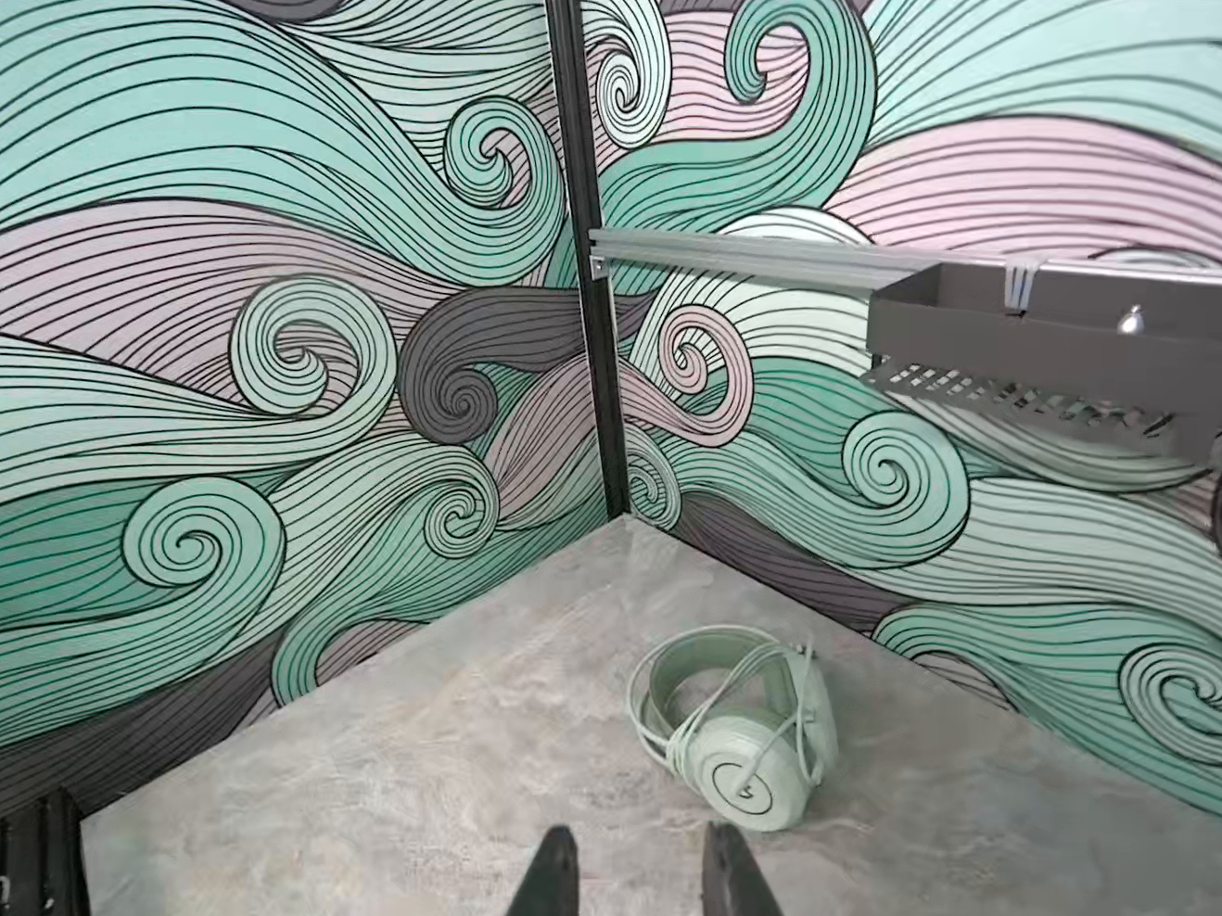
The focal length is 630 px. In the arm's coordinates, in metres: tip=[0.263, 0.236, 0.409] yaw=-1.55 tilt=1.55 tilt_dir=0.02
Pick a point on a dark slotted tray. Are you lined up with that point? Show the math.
Dark slotted tray: at (1167, 356)
Going straight down, the gripper lands: below the picture
Gap right in the picture ≈ 0.277 m
Gap up in the picture ≈ 0.256 m
Picture right, in the arm's axes = (cos(yaw), sin(yaw)) = (cos(-1.55), sin(-1.55)) = (0.021, -1.000)
Picture up, in the arm's axes = (-sin(yaw), cos(yaw)) = (1.000, 0.021)
Move = gap right * picture right + gap up * picture up = 0.277 * (0.021, -1.000) + 0.256 * (1.000, 0.021) = (0.262, -0.272) m
Goal = tip + move = (0.263, 0.236) + (0.262, -0.272) = (0.525, -0.036) m
Distance to move = sqrt(0.262^2 + (-0.272)^2) = 0.378 m
Lined up (within 0.02 m)? 0.378 >= 0.02, so no
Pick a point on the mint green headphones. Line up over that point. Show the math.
Mint green headphones: at (734, 736)
Going straight down, the gripper lands: below the picture
Gap right in the picture ≈ 0.063 m
Gap up in the picture ≈ 0.301 m
Picture right, in the arm's axes = (cos(yaw), sin(yaw)) = (cos(-1.55), sin(-1.55)) = (0.021, -1.000)
Picture up, in the arm's axes = (-sin(yaw), cos(yaw)) = (1.000, 0.021)
Move = gap right * picture right + gap up * picture up = 0.063 * (0.021, -1.000) + 0.301 * (1.000, 0.021) = (0.302, -0.057) m
Goal = tip + move = (0.263, 0.236) + (0.302, -0.057) = (0.565, 0.179) m
Distance to move = sqrt(0.302^2 + (-0.057)^2) = 0.307 m
Lined up before the move (within 0.02 m)? 0.307 >= 0.02, so no
